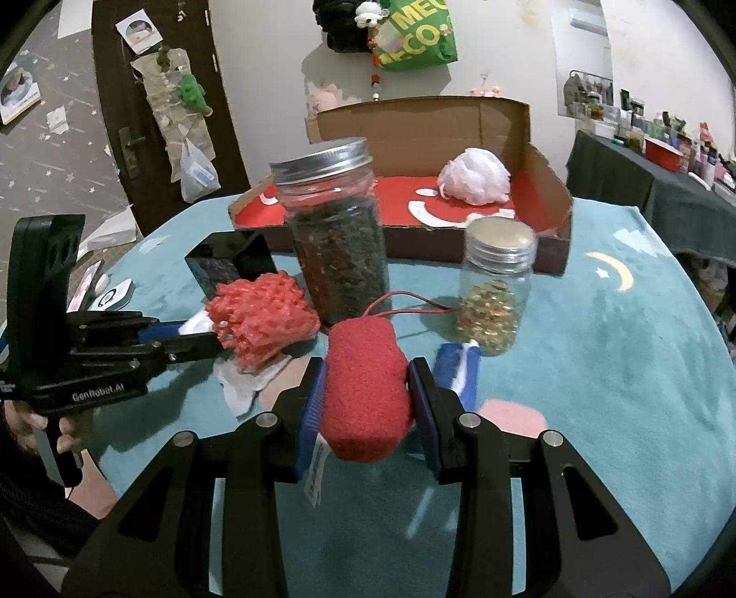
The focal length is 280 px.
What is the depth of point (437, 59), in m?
0.77
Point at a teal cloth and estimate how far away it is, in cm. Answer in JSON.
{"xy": [604, 341], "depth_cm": 14.9}
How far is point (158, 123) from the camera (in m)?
0.89
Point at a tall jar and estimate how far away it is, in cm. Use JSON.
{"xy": [325, 187], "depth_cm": 13.1}
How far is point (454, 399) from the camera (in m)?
0.09
